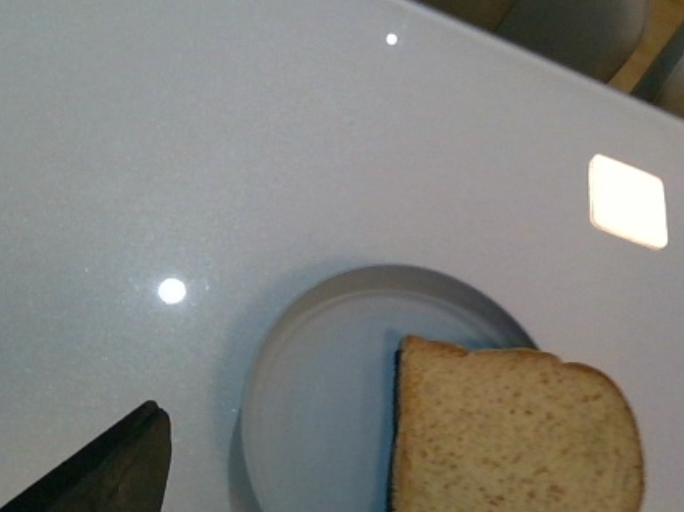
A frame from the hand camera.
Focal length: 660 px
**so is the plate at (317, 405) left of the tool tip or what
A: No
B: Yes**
B

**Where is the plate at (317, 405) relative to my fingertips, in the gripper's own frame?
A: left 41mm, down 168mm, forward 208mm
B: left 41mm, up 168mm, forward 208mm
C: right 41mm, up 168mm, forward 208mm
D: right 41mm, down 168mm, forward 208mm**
A

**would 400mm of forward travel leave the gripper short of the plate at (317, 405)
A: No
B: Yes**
A

